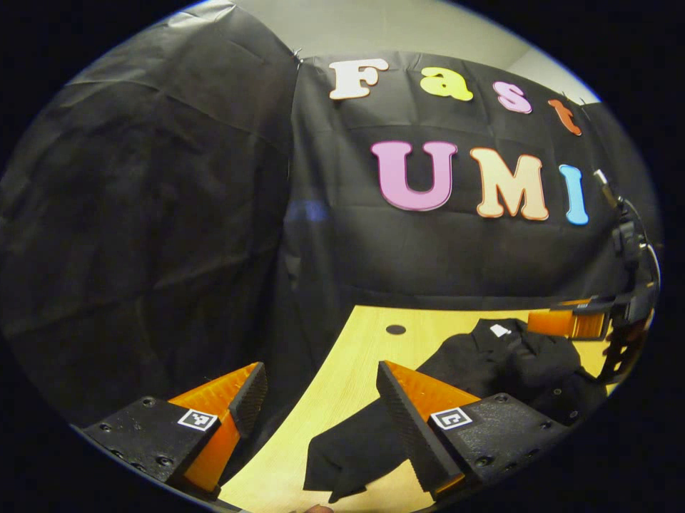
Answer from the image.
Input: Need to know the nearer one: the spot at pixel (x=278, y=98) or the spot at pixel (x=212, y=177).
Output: the spot at pixel (x=212, y=177)
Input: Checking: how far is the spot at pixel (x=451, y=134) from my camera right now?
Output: 64.6 cm
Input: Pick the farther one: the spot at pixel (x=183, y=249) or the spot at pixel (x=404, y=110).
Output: the spot at pixel (x=404, y=110)
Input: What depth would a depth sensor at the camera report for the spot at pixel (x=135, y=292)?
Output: 22.6 cm
